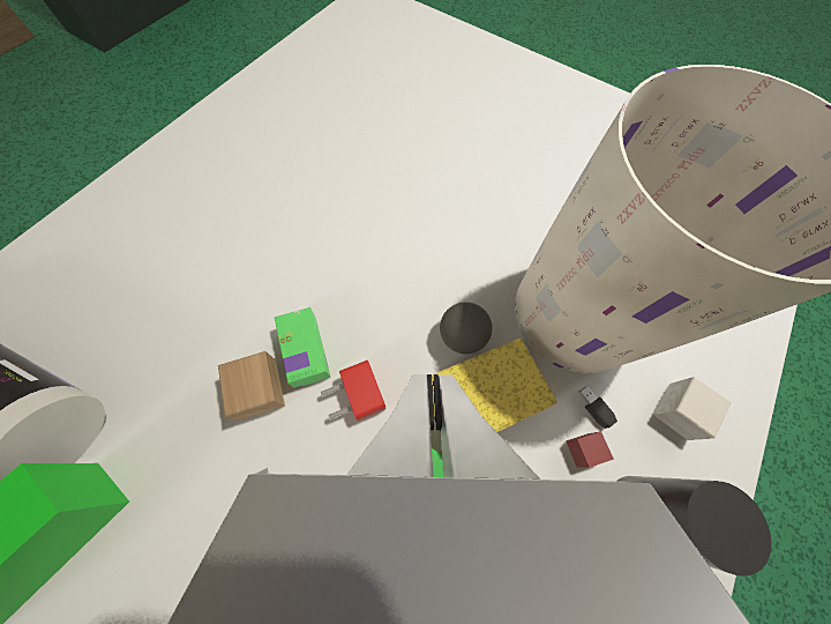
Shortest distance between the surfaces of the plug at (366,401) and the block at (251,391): 3.0 cm
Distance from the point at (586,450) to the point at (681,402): 8.3 cm
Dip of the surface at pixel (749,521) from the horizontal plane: 0°
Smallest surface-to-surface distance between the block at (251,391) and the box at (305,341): 1.0 cm
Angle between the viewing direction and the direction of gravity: 23°
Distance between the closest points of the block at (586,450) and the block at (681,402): 5.9 cm
